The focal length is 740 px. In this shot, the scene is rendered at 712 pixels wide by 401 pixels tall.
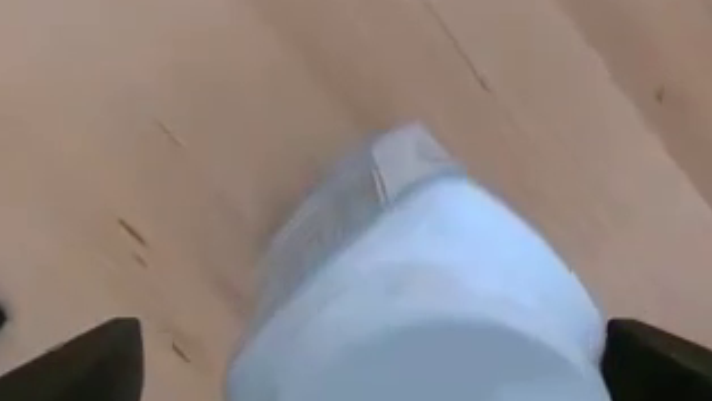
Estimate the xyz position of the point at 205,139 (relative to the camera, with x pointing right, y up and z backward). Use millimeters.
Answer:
(-31, 12, -150)

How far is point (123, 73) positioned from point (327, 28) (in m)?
0.042

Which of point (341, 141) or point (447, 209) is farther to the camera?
point (341, 141)

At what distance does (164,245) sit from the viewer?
0.509 feet

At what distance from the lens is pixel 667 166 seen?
6.16 inches

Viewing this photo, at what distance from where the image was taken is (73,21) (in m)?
0.143

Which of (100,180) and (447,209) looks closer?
(447,209)

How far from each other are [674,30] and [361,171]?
0.068 meters

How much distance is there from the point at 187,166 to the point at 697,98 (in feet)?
0.343

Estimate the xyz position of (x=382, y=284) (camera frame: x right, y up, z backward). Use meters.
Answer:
(0.003, -0.010, -0.085)

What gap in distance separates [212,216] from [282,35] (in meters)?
0.040

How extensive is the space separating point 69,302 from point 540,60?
0.366 feet

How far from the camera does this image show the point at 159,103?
14.8 centimetres

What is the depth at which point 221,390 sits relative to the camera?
16.4 centimetres

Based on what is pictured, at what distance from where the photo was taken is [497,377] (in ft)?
0.258

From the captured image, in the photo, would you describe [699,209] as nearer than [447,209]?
No

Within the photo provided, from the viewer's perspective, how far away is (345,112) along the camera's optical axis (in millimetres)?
150

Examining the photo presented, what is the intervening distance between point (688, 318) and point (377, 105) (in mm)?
83

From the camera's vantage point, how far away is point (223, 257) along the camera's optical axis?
0.156m

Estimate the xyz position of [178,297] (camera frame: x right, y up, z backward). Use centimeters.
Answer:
(-3.9, -2.1, -15.8)

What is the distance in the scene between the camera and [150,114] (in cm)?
14.8
